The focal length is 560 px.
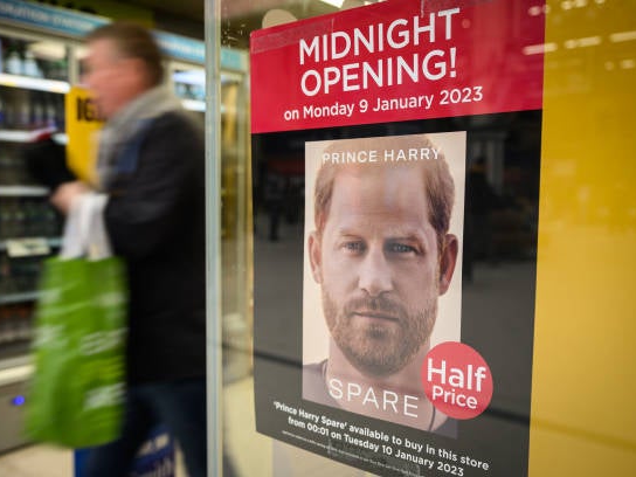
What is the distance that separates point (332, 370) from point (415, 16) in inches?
31.1

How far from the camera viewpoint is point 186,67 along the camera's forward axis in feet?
13.8

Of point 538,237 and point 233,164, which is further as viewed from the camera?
point 233,164

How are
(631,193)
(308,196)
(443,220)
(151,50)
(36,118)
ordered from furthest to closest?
1. (36,118)
2. (151,50)
3. (308,196)
4. (443,220)
5. (631,193)

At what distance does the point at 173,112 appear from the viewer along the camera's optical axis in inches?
64.3

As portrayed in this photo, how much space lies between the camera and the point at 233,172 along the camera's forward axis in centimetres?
149

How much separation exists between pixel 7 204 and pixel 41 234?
0.29 m

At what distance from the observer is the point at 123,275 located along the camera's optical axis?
5.20 ft

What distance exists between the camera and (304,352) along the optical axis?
1.35 m

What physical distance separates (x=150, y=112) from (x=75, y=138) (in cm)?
106

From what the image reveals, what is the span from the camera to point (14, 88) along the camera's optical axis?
3.56 metres

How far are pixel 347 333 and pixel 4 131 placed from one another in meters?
3.06

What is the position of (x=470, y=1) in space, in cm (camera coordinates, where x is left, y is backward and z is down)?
(-28, -105, -44)

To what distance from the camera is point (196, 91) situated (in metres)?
4.60

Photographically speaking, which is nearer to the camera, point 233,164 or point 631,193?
point 631,193

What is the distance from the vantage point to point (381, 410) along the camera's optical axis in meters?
1.24

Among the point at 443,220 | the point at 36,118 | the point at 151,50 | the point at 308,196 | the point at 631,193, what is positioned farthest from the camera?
the point at 36,118

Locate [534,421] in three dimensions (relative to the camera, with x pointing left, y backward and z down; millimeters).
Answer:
(-400, -1045, 338)

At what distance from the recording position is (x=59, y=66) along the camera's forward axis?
3745 millimetres

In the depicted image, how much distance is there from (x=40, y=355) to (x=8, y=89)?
103 inches

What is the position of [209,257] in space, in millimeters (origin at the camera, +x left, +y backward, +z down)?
(299, -1548, 53)

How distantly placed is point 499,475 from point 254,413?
2.11ft

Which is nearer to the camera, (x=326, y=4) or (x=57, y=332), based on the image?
(x=326, y=4)
